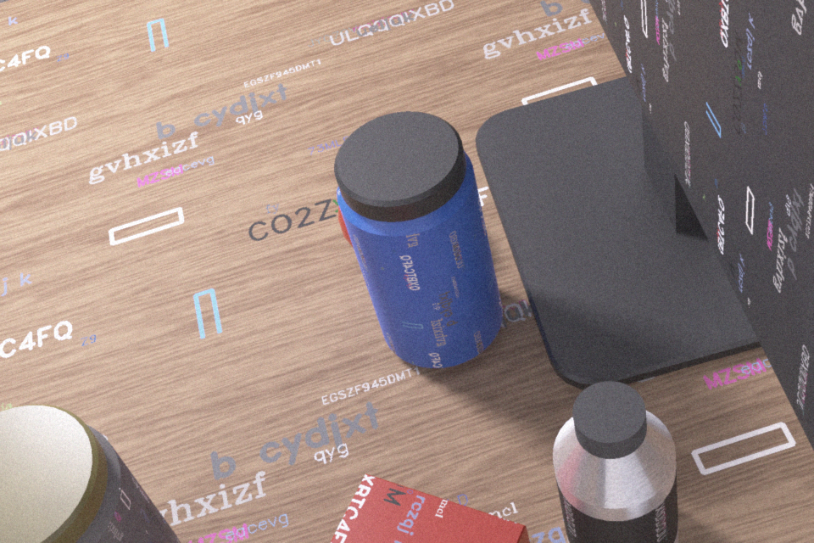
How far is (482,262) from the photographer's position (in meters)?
0.62

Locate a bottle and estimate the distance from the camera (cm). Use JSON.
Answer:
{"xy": [616, 470], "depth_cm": 50.3}

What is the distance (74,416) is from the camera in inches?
21.45

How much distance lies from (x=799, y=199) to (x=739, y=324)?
0.738ft

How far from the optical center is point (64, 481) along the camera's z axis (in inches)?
20.55

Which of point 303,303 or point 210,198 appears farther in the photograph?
point 210,198

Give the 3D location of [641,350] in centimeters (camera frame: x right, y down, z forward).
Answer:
(12.4, 4.2, 63.8)

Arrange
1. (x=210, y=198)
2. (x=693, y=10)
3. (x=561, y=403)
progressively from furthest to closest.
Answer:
(x=210, y=198)
(x=561, y=403)
(x=693, y=10)

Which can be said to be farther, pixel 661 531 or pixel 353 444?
pixel 353 444

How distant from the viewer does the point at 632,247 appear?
2.241ft

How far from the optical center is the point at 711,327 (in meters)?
0.64

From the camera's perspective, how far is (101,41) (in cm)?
91.6

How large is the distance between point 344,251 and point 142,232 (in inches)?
5.49

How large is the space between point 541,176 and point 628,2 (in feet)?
0.51

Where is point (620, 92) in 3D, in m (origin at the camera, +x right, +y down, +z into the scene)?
(0.135, -0.113, 0.763)

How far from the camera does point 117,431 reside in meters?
0.68

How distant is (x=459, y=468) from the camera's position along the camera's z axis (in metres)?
0.63

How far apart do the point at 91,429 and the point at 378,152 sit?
0.616 feet
